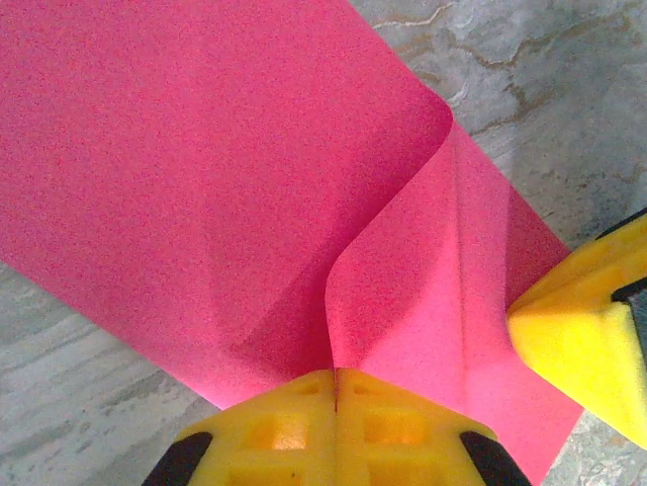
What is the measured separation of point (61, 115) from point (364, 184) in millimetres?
68

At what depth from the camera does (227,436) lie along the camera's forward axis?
0.063 metres

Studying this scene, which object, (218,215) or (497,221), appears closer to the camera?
(218,215)

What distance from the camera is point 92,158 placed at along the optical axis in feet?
0.270

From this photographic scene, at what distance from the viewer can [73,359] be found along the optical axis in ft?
0.271

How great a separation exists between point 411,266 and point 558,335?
3.9cm

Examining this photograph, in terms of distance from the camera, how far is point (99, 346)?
84mm

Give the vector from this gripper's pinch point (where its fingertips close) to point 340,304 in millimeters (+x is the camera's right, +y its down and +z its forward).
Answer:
(2, -20, 7)

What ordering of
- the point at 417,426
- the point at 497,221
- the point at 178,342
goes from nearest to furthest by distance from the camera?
1. the point at 417,426
2. the point at 178,342
3. the point at 497,221

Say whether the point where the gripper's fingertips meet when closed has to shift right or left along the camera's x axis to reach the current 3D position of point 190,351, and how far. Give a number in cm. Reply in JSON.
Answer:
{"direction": "left", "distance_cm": 3.3}

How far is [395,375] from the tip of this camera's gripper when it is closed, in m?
0.020

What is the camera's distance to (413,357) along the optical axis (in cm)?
10.6

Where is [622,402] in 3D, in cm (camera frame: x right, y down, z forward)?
(6.4, 3.5, 8.5)

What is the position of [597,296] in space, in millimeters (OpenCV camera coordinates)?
(59, 12, 87)

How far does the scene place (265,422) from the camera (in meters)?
0.070

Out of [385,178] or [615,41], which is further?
[615,41]

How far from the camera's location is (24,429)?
8.0 cm

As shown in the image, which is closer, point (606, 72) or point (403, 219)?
point (403, 219)

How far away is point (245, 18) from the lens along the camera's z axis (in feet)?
0.301

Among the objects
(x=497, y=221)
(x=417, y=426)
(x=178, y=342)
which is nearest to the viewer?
(x=417, y=426)

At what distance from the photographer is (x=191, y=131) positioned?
3.48 inches

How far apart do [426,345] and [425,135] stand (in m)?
0.057

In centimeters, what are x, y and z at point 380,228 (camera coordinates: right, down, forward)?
(1.3, -0.4, 10.3)

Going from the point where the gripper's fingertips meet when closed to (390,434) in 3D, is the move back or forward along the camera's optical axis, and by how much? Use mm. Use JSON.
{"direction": "back", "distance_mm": 21}

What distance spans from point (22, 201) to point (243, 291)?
4.8 centimetres
